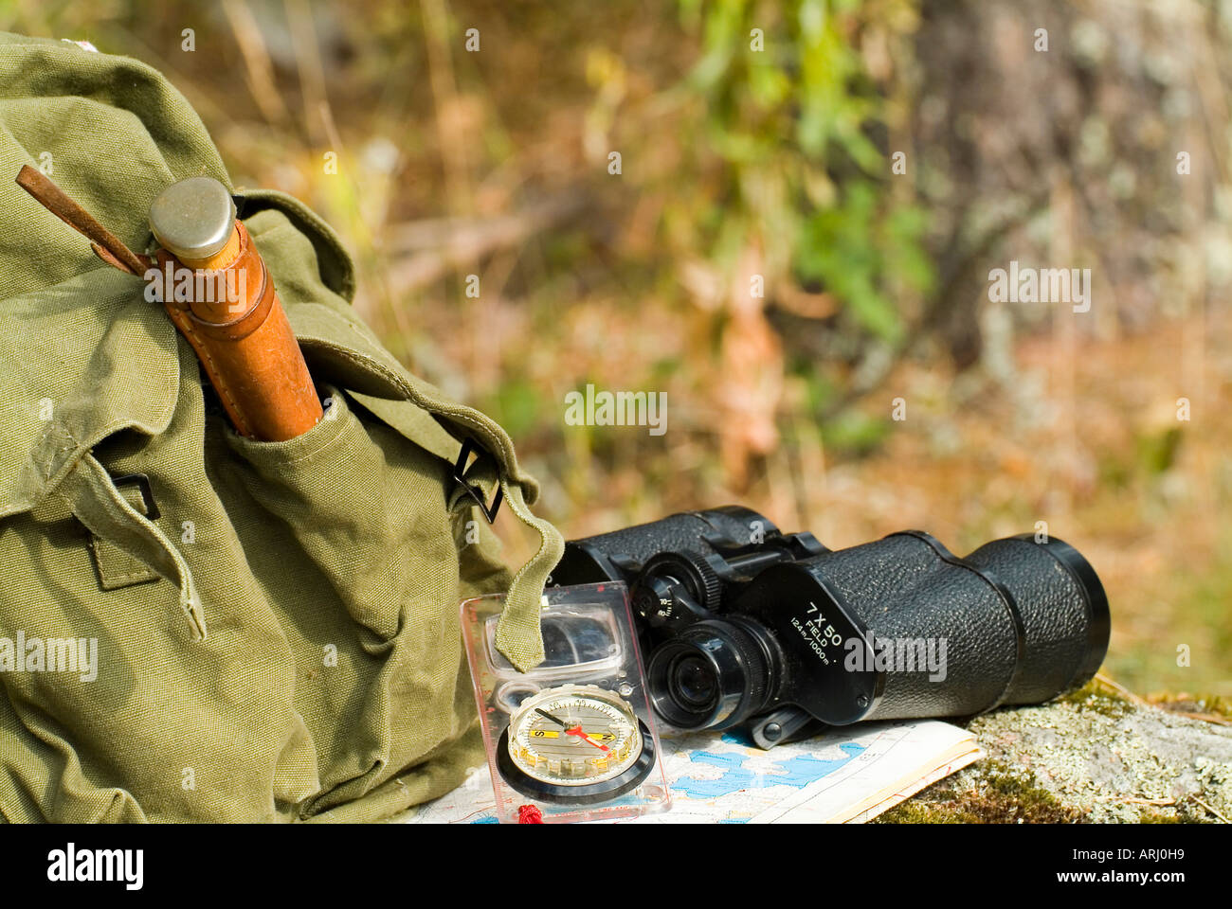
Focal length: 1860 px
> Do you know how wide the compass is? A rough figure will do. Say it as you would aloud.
five centimetres
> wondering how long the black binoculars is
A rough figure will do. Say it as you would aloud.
nineteen centimetres
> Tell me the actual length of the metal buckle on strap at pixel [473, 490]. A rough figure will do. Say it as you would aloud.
three centimetres
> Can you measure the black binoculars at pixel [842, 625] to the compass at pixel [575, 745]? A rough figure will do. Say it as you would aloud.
ten centimetres
